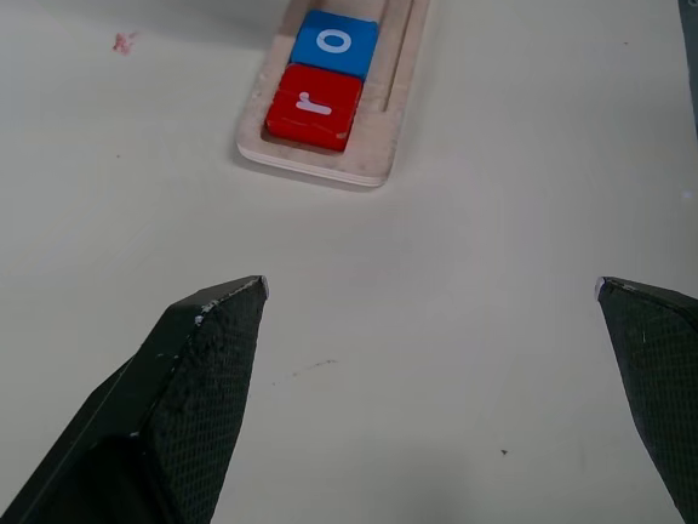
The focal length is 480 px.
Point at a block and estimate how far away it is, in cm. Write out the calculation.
Position in the image: (332, 43)
Edges: (300, 34), (373, 52)
Apparent size = sqrt((373 - 300)^2 + (52 - 34)^2) = 75 px
Real size ≈ 3.1 cm
Depth = focal length * real size / apparent size = 480 * 3.1 / 75 = 19.8 cm
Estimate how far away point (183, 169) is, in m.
0.173
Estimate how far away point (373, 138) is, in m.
0.185
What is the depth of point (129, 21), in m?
0.199
